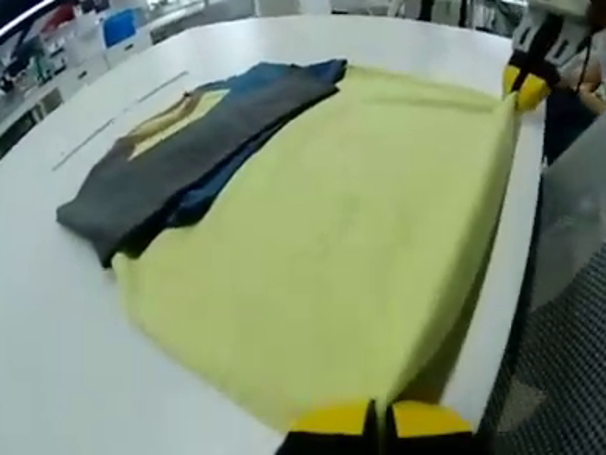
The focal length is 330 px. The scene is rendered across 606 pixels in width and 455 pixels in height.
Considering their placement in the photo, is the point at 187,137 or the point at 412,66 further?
the point at 412,66

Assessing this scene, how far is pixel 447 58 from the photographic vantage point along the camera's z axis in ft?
1.372

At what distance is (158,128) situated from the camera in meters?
0.357

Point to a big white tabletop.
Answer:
(3,363)

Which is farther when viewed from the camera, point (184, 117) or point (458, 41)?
point (458, 41)

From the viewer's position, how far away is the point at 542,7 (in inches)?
8.19

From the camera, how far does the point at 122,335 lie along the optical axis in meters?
0.178

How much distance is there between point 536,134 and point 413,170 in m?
0.159

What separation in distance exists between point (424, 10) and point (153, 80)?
77.2 cm

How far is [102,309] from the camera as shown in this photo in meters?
0.195

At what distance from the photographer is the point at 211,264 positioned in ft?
0.637

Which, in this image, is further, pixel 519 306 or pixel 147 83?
pixel 147 83

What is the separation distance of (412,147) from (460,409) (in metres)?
0.190

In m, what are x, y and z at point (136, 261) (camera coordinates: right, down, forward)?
(-0.119, 0.020, 0.211)

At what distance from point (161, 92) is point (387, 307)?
52.3 centimetres

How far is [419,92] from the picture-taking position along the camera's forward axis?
1.033ft

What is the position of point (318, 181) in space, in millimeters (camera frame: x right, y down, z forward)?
(10, -32, 227)

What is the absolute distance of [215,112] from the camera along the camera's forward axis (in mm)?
343
